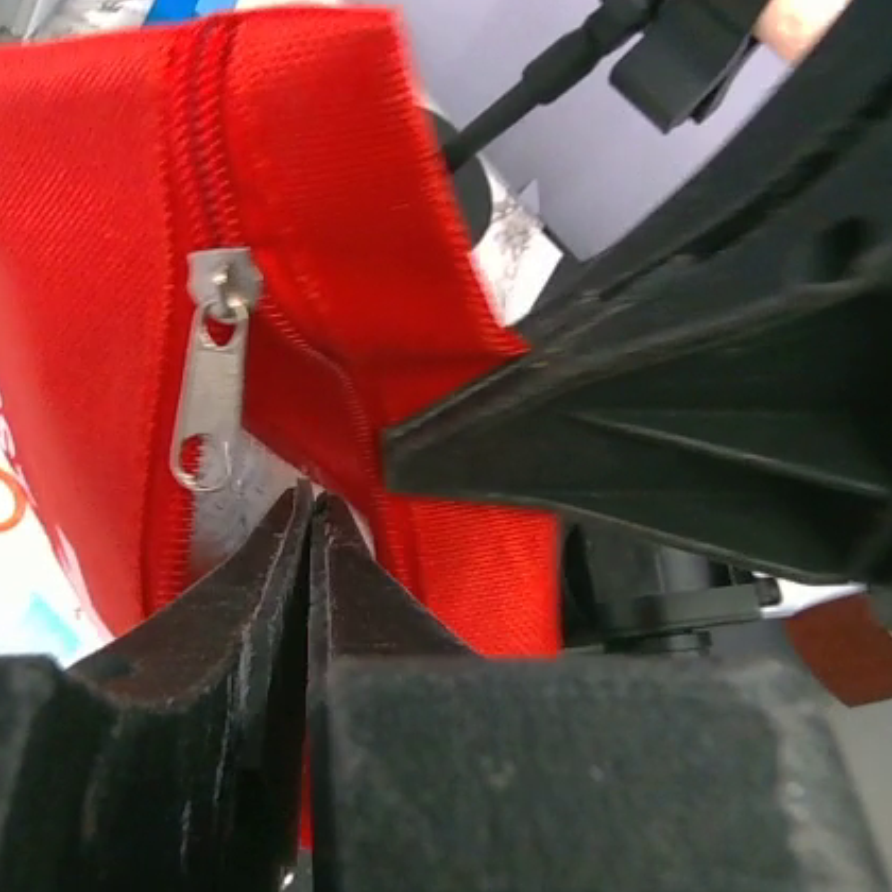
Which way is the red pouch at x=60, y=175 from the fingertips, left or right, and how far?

3.2 cm to the left.

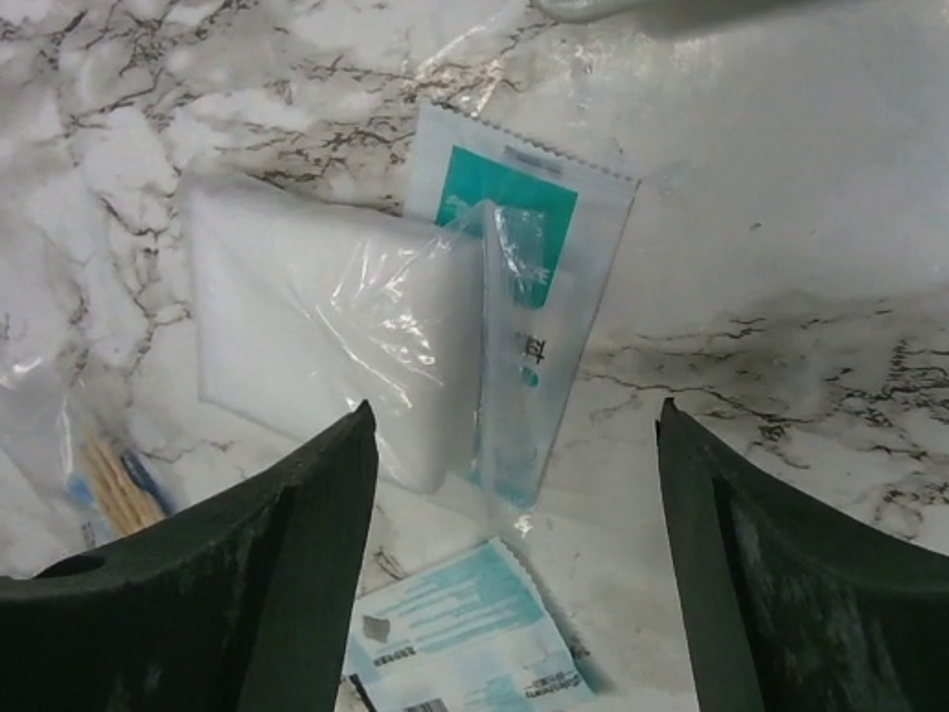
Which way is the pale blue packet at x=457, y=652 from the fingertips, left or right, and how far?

2.3 cm to the left.

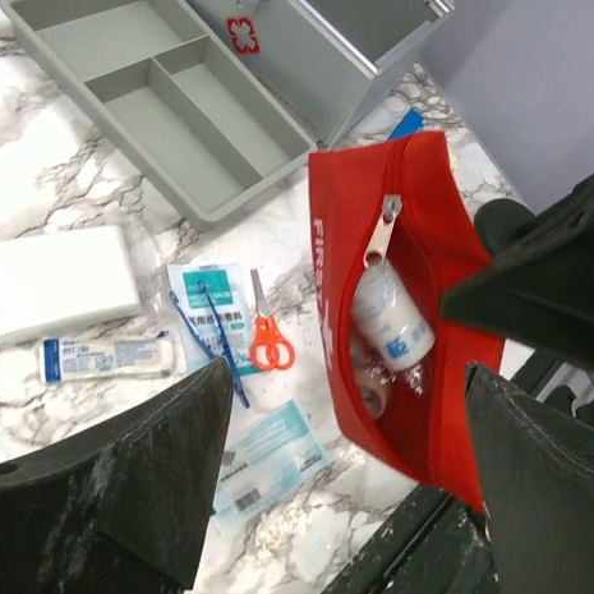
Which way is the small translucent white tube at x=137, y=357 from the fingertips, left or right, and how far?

15.9 cm to the left.

